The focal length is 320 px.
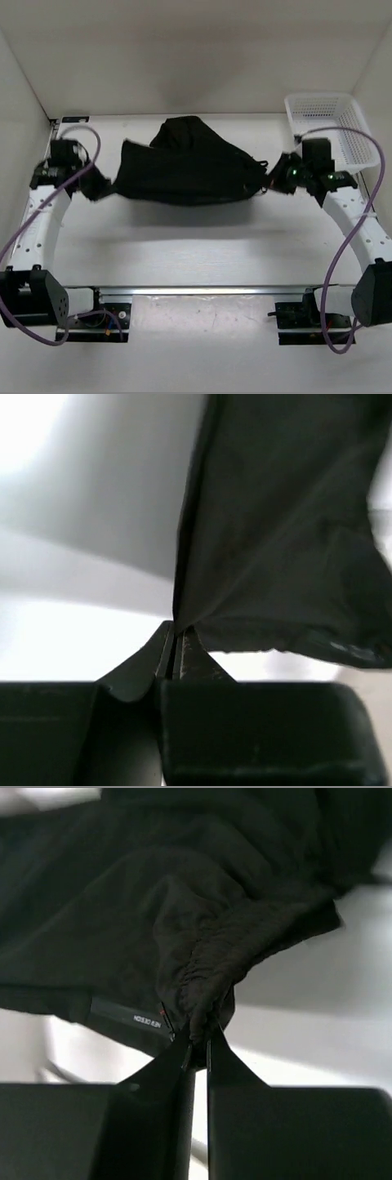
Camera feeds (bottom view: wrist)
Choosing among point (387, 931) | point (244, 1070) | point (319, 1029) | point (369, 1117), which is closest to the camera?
point (369, 1117)

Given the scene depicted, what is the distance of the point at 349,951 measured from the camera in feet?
0.867

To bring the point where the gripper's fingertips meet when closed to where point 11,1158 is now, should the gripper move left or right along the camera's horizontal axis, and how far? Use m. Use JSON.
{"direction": "left", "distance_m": 0.021}

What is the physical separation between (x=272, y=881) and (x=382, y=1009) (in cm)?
14.0

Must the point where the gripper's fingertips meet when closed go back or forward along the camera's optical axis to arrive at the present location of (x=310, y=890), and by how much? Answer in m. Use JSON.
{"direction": "forward", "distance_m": 0.097}

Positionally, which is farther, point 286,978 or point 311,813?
point 286,978

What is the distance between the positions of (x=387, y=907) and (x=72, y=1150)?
27.3 cm

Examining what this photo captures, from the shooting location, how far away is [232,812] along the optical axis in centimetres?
28.3

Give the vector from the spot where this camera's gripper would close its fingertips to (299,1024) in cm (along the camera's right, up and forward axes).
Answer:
(9.8, -2.1, 16.1)

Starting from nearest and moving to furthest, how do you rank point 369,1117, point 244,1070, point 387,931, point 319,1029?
point 369,1117
point 244,1070
point 387,931
point 319,1029

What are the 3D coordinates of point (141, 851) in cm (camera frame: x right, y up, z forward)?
(-5.5, 13.6, 33.4)

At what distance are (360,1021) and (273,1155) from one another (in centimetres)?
27.6

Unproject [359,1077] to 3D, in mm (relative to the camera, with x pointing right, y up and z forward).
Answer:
(149, -85, 279)

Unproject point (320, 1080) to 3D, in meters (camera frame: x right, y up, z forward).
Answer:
(0.123, -0.095, 0.306)

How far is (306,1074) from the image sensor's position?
12.41 inches

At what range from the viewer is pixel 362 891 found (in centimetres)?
24.8

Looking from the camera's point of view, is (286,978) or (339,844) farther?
(286,978)

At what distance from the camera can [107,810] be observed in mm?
361

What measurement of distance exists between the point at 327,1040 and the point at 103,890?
0.276 meters

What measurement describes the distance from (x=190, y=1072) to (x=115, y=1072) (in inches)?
20.65

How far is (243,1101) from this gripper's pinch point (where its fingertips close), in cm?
11.7

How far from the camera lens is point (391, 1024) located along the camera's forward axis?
0.827 ft

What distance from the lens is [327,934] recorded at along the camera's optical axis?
27.4 centimetres

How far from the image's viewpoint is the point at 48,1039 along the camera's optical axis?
0.749 metres

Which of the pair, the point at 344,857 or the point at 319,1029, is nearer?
the point at 344,857

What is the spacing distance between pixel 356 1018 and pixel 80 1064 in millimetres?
559

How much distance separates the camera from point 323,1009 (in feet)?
0.951
